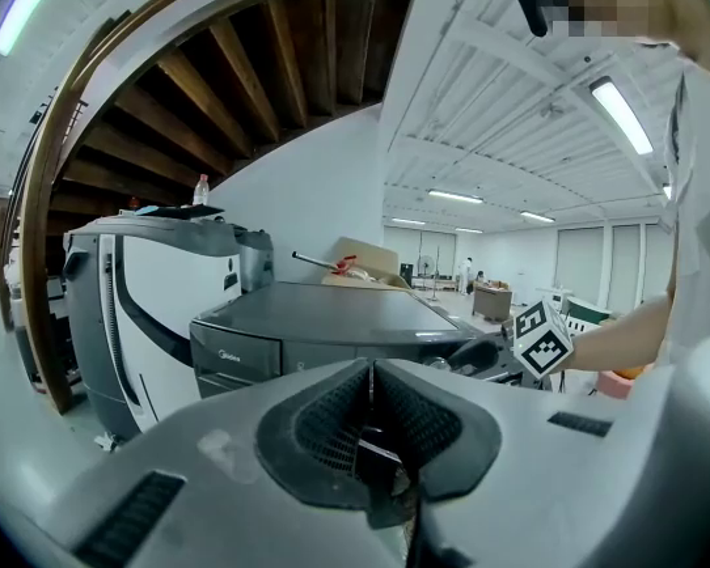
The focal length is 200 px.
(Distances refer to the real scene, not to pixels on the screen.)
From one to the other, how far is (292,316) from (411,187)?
4.053 meters

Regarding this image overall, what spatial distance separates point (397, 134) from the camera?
202.3 centimetres

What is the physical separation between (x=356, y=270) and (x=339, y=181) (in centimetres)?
90.8

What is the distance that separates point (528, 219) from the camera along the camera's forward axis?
12.596ft

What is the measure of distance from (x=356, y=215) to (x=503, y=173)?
249.1 cm

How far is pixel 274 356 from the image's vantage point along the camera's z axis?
1.070 ft

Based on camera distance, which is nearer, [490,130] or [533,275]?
[490,130]

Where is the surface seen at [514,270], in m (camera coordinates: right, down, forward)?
(4.524, -0.305, 4.681)

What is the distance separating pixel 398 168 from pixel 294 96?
7.961ft

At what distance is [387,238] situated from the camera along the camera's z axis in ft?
16.842

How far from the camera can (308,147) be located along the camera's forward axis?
147.2cm

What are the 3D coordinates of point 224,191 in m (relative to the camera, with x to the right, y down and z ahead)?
(-1.166, -0.792, 1.469)

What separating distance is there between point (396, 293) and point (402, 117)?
6.987 ft

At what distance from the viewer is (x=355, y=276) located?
1.182 m

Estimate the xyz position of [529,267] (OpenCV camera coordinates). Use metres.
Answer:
(4.785, -0.348, 4.312)

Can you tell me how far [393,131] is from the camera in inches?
72.31

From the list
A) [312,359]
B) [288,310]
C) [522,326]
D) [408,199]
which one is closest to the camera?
[522,326]

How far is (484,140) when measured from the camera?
1.777 m

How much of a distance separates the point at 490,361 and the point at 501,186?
13.053ft

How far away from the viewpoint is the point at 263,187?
151.5cm

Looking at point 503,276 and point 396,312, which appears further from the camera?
point 503,276

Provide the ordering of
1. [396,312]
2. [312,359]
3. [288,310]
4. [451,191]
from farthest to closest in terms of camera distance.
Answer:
1. [451,191]
2. [396,312]
3. [288,310]
4. [312,359]

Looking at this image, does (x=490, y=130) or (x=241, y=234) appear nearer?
(x=241, y=234)
